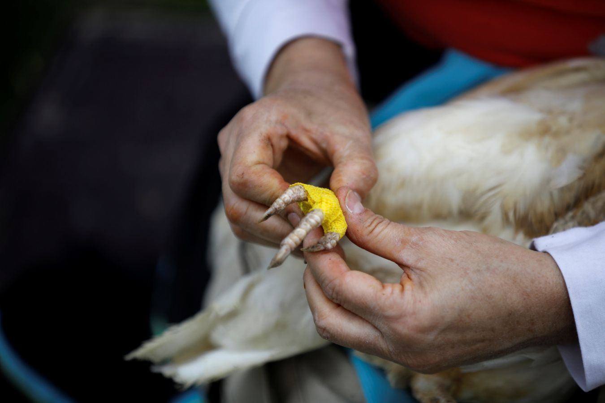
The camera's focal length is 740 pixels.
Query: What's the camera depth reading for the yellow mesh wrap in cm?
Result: Approx. 35.8 cm
